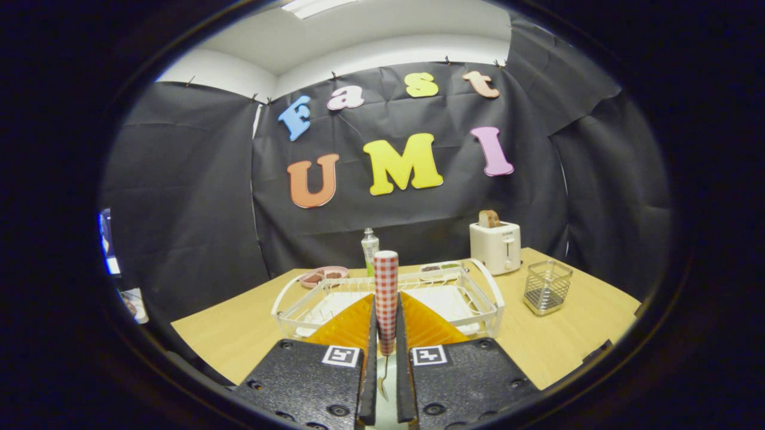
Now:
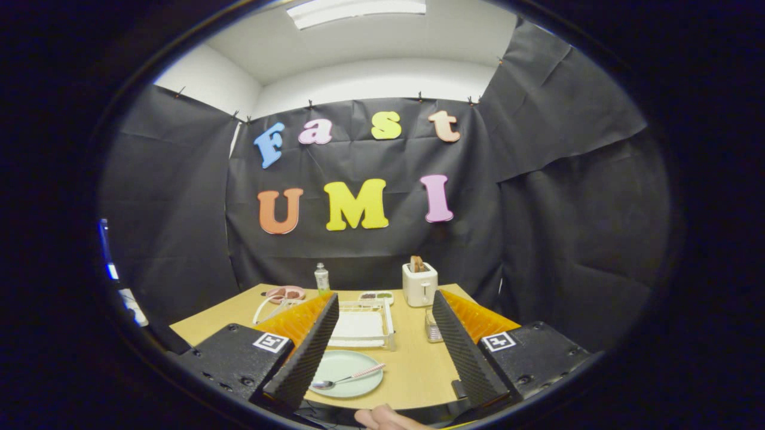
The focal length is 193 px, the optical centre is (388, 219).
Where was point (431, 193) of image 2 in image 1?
[485, 145]
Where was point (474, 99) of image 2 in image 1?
[501, 62]
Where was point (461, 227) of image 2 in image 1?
[521, 183]
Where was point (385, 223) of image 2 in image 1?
[439, 180]
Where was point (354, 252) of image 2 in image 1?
[404, 218]
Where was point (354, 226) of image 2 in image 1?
[403, 186]
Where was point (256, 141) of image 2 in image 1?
[280, 117]
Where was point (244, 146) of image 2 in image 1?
[268, 125]
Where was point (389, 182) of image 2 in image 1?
[437, 136]
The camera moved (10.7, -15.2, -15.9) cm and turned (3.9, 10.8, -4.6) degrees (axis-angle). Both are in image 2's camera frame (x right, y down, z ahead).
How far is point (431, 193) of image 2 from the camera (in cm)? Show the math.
In image 1: (485, 145)
Lens distortion: too large to triangulate
Depth ~ 106.7 cm
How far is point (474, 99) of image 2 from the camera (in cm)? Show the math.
In image 1: (501, 62)
Lens distortion: too large to triangulate
Depth ~ 111.5 cm
